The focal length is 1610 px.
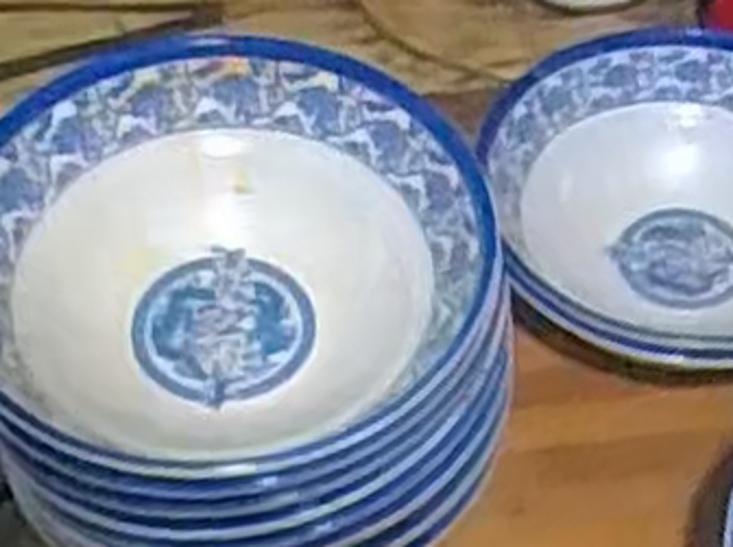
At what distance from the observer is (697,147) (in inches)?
30.52

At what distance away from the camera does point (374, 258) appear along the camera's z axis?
24.71 inches

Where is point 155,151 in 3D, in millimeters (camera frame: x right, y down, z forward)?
(-82, -48, 643)

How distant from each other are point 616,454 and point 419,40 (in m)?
0.27

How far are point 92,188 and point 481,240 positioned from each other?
153 millimetres

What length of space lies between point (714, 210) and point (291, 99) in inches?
9.29

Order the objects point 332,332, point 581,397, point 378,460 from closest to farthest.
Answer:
point 378,460 → point 332,332 → point 581,397

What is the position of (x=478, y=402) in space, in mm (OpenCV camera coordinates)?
(40, 45, 568)

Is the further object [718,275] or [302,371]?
[718,275]

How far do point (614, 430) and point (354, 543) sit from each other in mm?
187

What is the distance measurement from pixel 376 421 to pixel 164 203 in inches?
5.48

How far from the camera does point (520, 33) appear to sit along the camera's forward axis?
87.6cm

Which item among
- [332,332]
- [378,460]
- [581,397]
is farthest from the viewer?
[581,397]

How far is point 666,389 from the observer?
0.73 metres

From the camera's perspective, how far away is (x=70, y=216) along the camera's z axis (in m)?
0.62

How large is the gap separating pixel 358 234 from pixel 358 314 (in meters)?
0.03

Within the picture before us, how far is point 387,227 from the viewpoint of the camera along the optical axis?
0.63 metres

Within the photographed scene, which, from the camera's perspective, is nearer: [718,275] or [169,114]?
[169,114]

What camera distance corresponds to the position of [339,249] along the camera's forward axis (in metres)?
0.63

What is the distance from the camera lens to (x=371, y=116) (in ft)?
2.07

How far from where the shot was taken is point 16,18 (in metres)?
0.88

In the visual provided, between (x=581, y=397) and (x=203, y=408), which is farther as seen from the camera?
(x=581, y=397)

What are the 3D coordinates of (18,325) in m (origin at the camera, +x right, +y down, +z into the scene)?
(-0.125, 0.019, 0.606)
